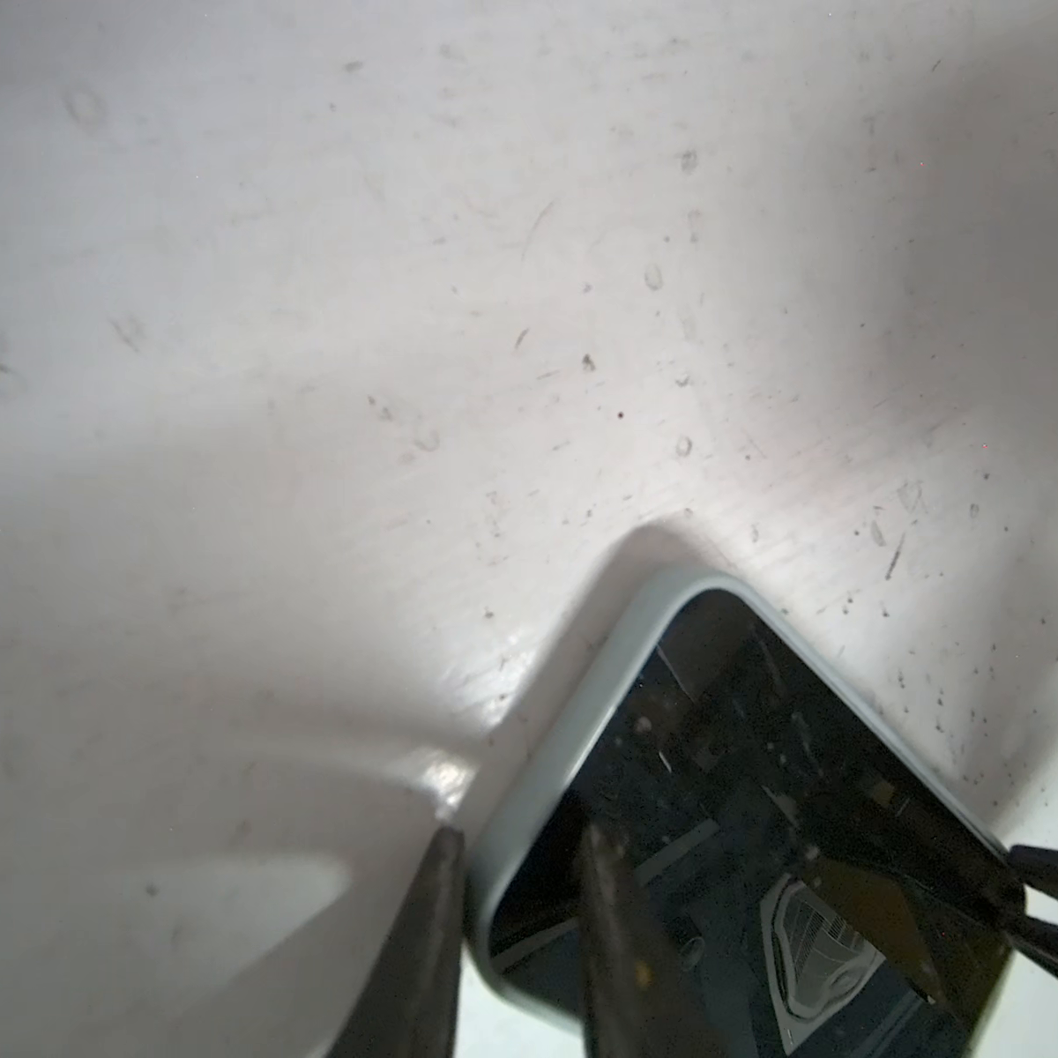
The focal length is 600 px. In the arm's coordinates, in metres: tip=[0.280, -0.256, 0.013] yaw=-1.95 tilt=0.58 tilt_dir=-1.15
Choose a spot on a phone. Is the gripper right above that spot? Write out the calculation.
Phone: at (823, 879)
Spot straight below the gripper: (512, 860)
Offset right in the picture ≈ 0.070 m
Offset up in the picture ≈ -0.023 m
Picture right, in the arm's axes = (cos(yaw), sin(yaw)) = (cos(-1.95), sin(-1.95)) = (-0.370, -0.929)
Picture up, in the arm's axes = (-sin(yaw), cos(yaw)) = (0.929, -0.370)
Move = offset right * picture right + offset up * picture up = 0.070 * (-0.370, -0.929) + (-0.023) * (0.929, -0.370) = (-0.047, -0.057) m
New position = tip + move = (0.280, -0.256) + (-0.047, -0.057) = (0.233, -0.313) m
Distance to move = sqrt((-0.047)^2 + (-0.057)^2) = 0.074 m
Lined up (within 0.02 m)? 0.074 >= 0.02, so no
